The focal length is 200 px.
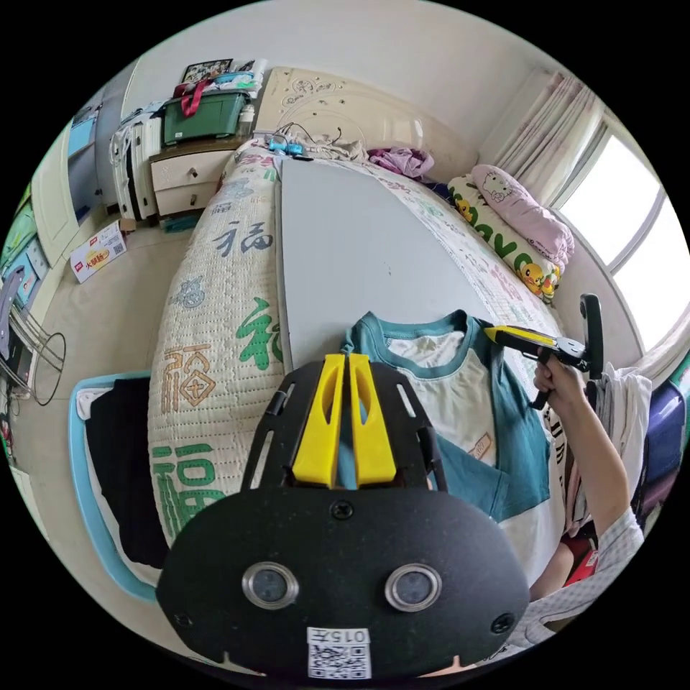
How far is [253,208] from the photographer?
0.348 metres

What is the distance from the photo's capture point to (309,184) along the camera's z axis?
0.457m

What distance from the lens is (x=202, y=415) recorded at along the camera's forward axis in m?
0.159

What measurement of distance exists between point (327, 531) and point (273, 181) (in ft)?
2.335

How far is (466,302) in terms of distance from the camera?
1.243 ft

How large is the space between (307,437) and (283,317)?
18.3 cm

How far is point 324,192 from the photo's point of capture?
1.459ft

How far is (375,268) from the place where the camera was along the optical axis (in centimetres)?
32.2

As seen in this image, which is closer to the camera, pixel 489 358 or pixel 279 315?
pixel 279 315

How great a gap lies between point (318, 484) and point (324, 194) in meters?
0.601

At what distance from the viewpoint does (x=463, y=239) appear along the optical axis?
0.671 metres

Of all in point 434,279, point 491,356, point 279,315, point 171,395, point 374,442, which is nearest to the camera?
point 374,442

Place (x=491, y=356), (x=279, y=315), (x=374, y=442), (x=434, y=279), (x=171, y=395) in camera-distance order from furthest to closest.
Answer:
(x=434, y=279)
(x=491, y=356)
(x=279, y=315)
(x=171, y=395)
(x=374, y=442)

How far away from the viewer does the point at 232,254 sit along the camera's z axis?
27.0cm

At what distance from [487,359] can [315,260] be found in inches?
12.57

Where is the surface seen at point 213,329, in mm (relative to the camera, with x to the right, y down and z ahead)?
(-157, -25, 206)

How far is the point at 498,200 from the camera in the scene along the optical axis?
0.783m

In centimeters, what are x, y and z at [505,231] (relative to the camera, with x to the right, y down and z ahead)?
(89.4, -67.3, 79.7)

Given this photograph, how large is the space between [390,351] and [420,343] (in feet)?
0.190

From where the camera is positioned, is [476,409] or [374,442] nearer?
[374,442]

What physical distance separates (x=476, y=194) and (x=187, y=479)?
1692mm

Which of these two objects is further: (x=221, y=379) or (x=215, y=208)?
(x=215, y=208)

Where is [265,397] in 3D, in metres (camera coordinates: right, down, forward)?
(-0.080, 0.046, 0.186)
